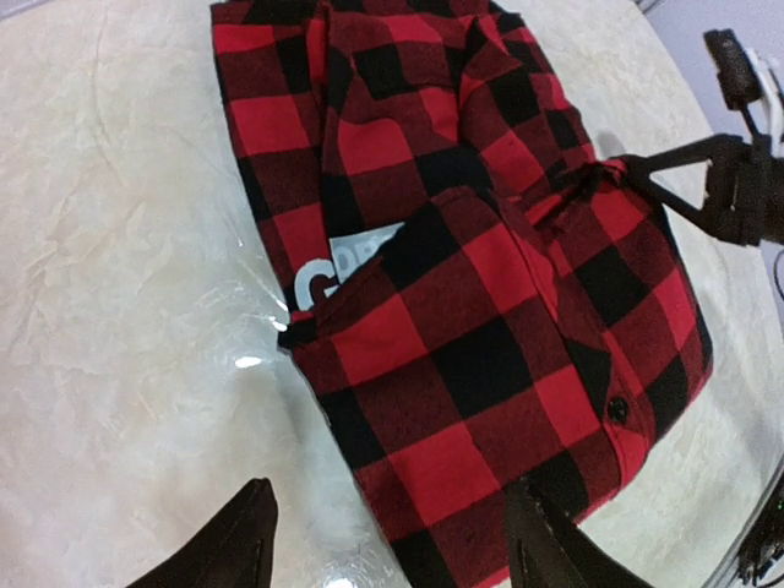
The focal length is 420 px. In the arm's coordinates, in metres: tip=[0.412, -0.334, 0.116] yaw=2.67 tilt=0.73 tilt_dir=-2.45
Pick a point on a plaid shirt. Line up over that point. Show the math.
Plaid shirt: pixel (521, 336)
Going straight down, the gripper lands at: (311, 439)
Gap right in the image ~ 0.089 m
Gap up in the image ~ 0.051 m
Image right, in the arm's axes = (cos(yaw), sin(yaw)) = (cos(2.67), sin(2.67)) = (-0.891, 0.454)
Image up, in the arm's axes = (-sin(yaw), cos(yaw)) = (-0.454, -0.891)
Move = gap right * image right + gap up * image up = 0.089 * (-0.891, 0.454) + 0.051 * (-0.454, -0.891) = (-0.102, -0.005) m
Goal = tip + move = (0.412, -0.334) + (-0.102, -0.005) = (0.310, -0.339) m
Length of the move = sqrt((-0.102)**2 + (-0.005)**2) = 0.102 m
Lined up already (within 0.02 m)? 0.102 >= 0.02, so no
